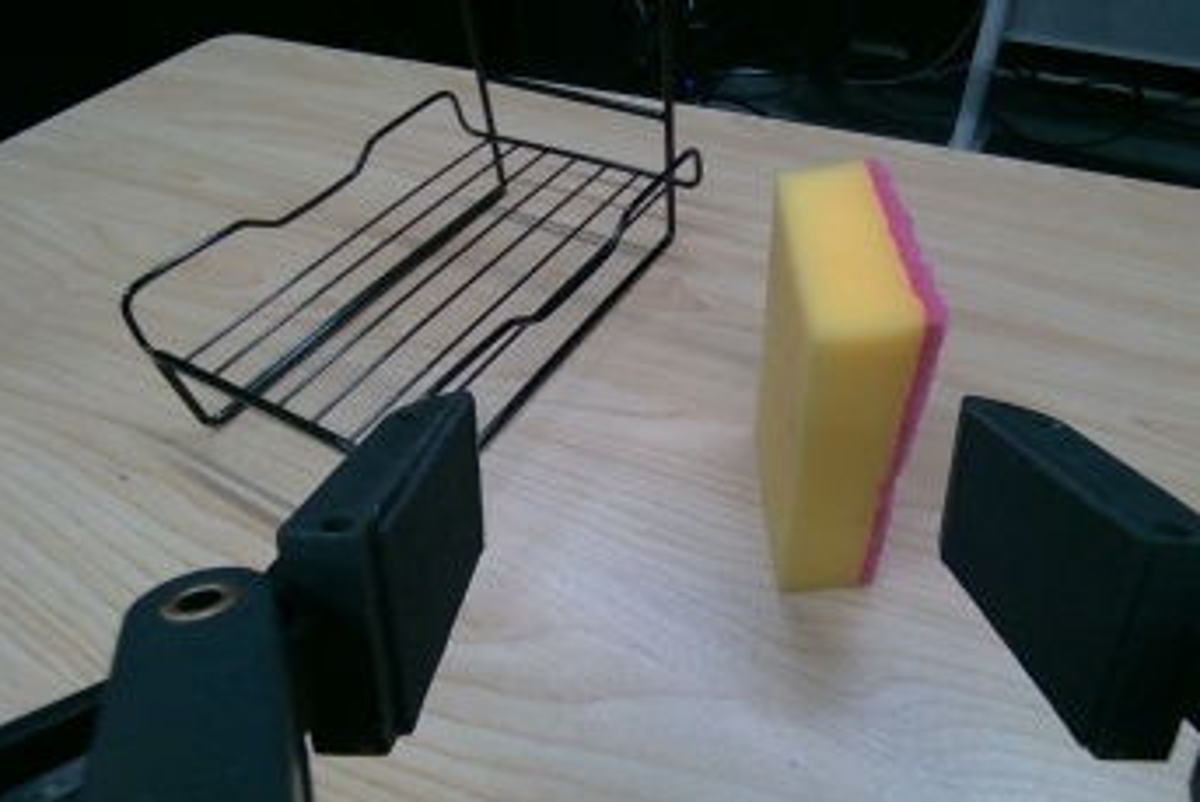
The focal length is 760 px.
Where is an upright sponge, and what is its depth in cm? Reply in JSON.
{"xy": [848, 393], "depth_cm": 17.4}
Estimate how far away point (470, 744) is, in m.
0.22
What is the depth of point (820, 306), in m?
0.17
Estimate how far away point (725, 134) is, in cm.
44.5
